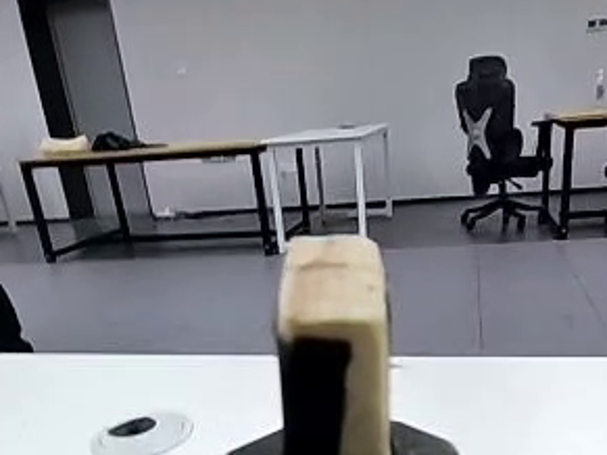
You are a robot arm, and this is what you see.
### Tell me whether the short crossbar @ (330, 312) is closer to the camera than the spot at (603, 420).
yes

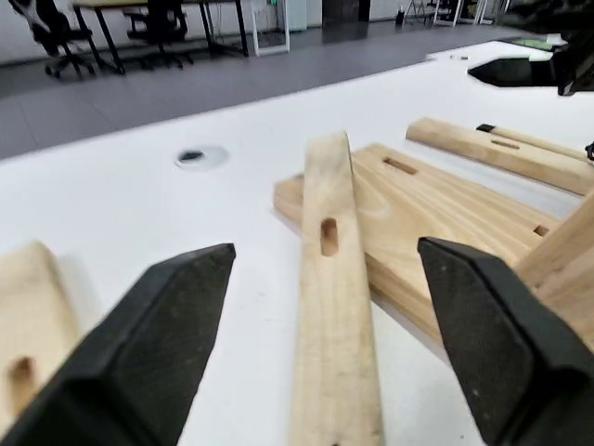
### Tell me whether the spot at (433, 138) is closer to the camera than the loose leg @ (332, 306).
no

